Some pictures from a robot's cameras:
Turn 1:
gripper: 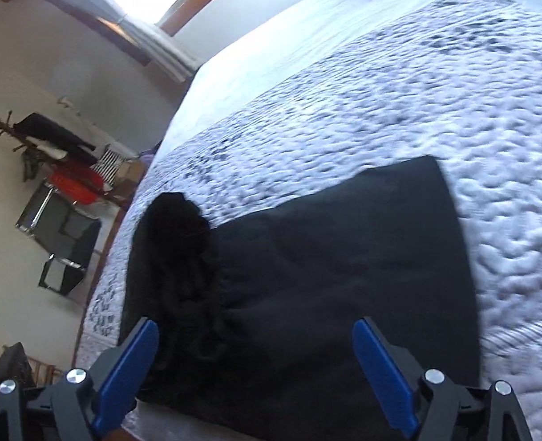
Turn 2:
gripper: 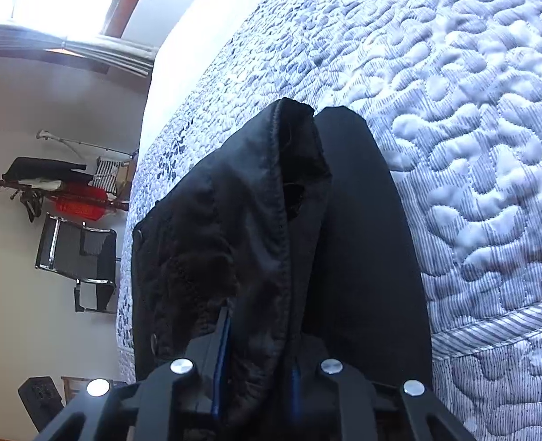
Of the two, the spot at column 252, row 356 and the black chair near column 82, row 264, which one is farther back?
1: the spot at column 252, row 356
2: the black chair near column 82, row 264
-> 2: the black chair near column 82, row 264
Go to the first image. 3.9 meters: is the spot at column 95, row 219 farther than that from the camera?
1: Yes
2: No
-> 2: No
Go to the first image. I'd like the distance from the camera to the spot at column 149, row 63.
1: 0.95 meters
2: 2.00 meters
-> 2: 2.00 meters
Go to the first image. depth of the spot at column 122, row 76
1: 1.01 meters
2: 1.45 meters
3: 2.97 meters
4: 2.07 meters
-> 4: 2.07 meters
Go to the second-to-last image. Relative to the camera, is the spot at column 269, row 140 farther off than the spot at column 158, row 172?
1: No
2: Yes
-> 1: No
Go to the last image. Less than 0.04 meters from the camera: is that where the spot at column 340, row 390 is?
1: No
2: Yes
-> 1: No
